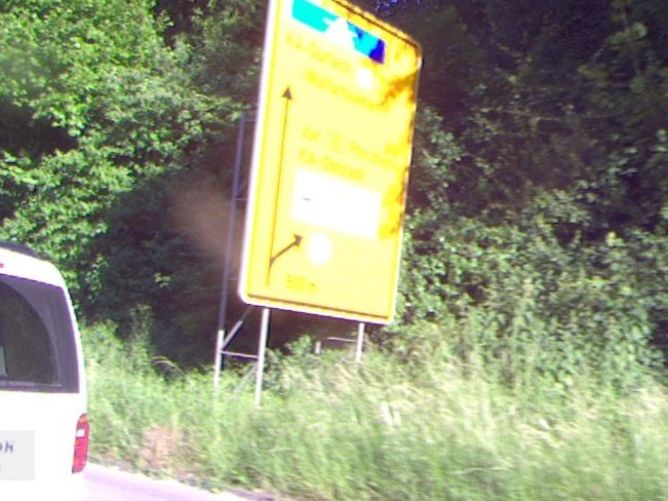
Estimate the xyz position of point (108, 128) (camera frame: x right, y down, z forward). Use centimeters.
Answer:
(-402, -207, 1941)

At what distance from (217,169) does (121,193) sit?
2.28 metres

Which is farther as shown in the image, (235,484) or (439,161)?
(439,161)

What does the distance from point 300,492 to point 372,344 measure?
20.4 feet

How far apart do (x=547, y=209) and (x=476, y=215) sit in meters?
1.33

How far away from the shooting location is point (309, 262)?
1343 centimetres

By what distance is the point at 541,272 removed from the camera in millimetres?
14325

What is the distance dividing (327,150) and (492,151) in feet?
10.3

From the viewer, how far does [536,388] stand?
1241 cm

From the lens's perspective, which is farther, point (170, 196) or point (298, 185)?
point (170, 196)

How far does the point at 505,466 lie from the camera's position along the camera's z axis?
8.42 meters

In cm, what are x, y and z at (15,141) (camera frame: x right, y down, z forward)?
(-605, -197, 2084)

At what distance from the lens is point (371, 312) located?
14.5 m

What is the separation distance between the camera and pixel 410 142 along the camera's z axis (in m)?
15.2

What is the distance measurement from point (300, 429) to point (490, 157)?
21.8 feet

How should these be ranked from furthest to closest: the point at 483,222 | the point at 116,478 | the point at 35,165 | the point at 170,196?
1. the point at 35,165
2. the point at 170,196
3. the point at 483,222
4. the point at 116,478

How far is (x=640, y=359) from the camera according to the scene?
1258cm

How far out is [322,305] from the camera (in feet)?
44.8

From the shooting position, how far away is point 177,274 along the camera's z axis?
16351 millimetres

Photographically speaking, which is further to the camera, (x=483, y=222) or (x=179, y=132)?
(x=179, y=132)

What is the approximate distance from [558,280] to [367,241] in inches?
108

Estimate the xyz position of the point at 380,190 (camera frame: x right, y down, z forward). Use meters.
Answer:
(0.69, -0.81, 14.58)

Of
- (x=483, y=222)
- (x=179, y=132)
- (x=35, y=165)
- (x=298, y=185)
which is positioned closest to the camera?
(x=298, y=185)
